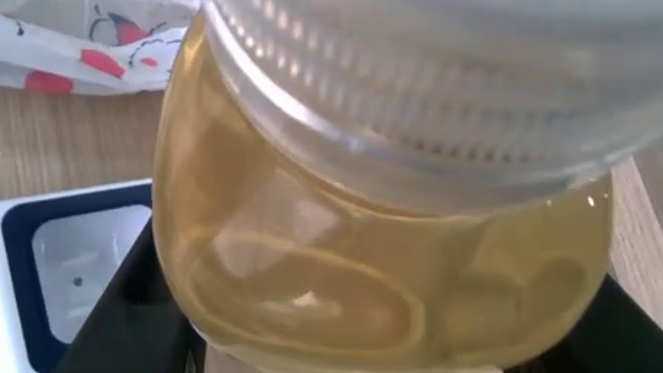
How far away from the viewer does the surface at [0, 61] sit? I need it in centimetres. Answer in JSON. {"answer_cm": 24.4}
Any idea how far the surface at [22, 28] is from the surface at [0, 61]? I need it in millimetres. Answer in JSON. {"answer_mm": 29}
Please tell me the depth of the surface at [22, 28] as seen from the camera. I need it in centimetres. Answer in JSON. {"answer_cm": 23.1}
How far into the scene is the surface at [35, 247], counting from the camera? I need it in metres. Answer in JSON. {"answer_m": 0.217}
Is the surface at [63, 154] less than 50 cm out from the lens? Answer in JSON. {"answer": true}
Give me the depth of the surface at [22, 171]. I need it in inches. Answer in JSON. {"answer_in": 10.7}
